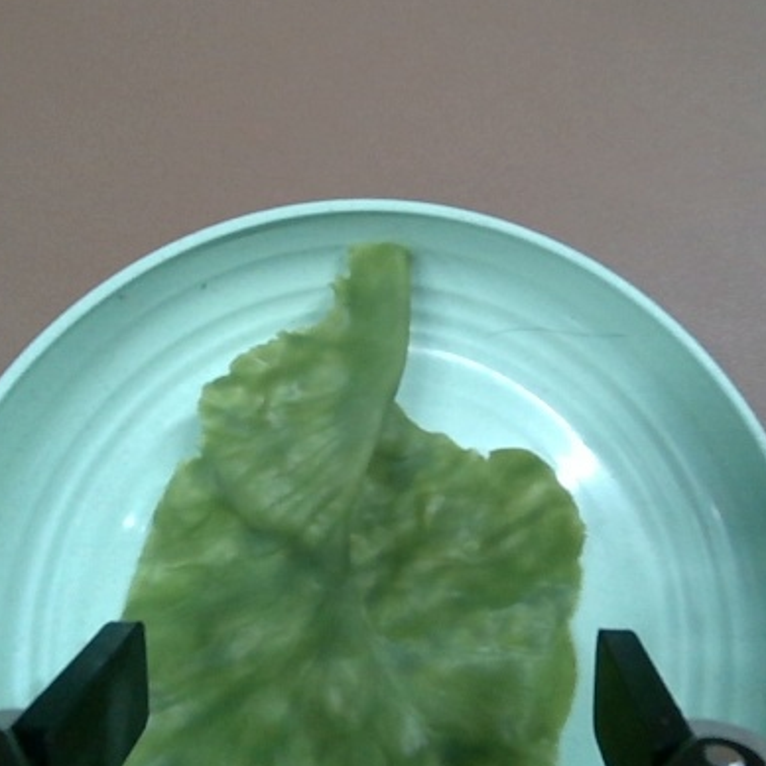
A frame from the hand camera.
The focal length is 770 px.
Along the gripper's pointing direction, the crinkled green lettuce lies ahead of the fingertips by 0.7 cm.
The sideways correction needed to align the end effector with the crinkled green lettuce is 0.4 cm to the left.
